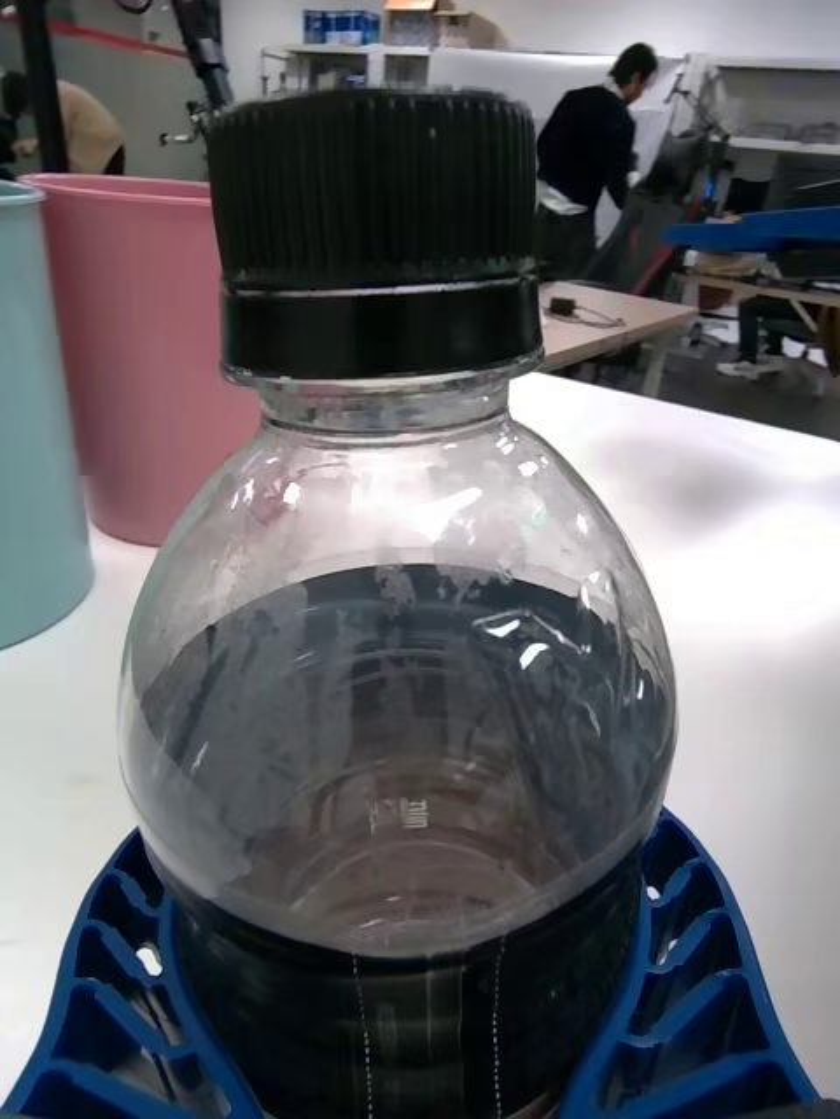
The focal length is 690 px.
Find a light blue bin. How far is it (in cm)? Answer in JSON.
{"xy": [44, 553], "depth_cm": 37.7}
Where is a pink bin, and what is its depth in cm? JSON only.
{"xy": [135, 285], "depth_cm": 38.7}
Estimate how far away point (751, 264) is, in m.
3.30
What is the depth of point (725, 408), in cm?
395.6
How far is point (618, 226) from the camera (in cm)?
302.6
